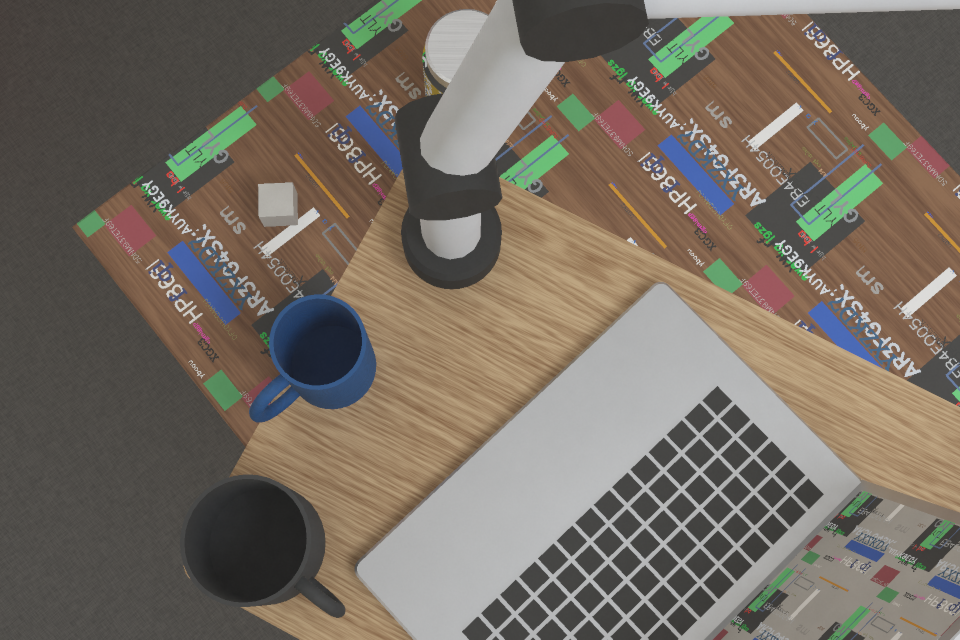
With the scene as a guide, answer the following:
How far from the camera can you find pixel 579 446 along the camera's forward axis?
937 mm

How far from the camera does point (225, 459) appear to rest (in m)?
1.720

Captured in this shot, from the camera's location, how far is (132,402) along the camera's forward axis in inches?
68.30

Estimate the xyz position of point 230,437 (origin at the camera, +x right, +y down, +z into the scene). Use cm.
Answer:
(-34.3, 16.1, 172.6)

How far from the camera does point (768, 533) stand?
0.924 meters

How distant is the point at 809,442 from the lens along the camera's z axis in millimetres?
939

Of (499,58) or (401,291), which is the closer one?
(499,58)

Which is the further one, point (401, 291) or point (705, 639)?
point (401, 291)

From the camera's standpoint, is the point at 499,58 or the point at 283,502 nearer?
the point at 499,58

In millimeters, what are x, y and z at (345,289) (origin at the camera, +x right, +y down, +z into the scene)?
(-104, -24, 973)

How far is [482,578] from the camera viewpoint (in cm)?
91.6

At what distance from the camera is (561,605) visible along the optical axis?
0.913 metres

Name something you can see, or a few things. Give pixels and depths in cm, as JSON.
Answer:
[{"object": "mug", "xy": [255, 545], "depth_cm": 92.8}]

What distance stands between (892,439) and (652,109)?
317mm

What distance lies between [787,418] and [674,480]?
3.86 inches

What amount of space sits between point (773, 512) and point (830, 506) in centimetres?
4.3

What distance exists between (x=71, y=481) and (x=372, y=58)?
0.945 meters

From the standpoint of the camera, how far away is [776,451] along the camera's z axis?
0.937 m
